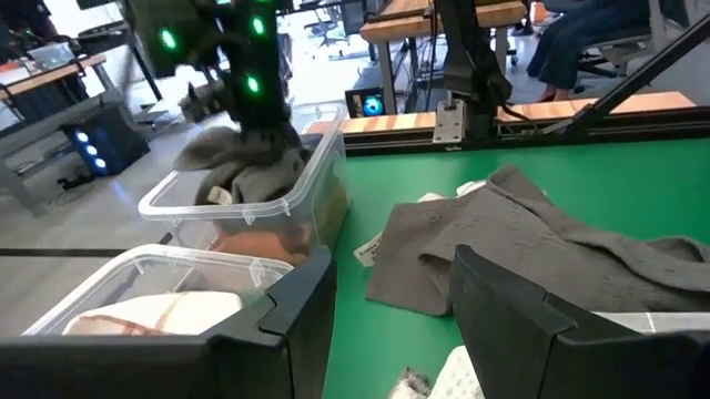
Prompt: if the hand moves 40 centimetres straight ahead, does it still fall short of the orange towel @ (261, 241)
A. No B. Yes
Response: A

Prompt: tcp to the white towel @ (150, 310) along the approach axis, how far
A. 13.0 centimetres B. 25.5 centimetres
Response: A

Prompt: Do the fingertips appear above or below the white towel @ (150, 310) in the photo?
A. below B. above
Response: B

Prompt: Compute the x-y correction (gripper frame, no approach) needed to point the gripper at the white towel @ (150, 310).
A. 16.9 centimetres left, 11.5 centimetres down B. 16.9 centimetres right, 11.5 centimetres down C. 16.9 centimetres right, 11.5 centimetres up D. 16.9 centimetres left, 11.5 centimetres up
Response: A

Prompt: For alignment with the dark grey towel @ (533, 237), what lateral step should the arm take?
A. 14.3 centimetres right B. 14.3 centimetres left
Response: A

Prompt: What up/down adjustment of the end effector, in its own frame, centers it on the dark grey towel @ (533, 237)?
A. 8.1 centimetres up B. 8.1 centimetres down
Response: B

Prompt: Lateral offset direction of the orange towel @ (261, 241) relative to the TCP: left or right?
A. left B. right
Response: A

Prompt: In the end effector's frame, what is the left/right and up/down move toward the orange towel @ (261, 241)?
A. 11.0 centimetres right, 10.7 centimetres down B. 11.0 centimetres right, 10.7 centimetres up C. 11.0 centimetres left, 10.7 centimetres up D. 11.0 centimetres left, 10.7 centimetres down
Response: D

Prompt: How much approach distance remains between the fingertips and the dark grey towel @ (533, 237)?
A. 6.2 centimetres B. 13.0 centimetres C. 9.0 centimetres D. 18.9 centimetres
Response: D

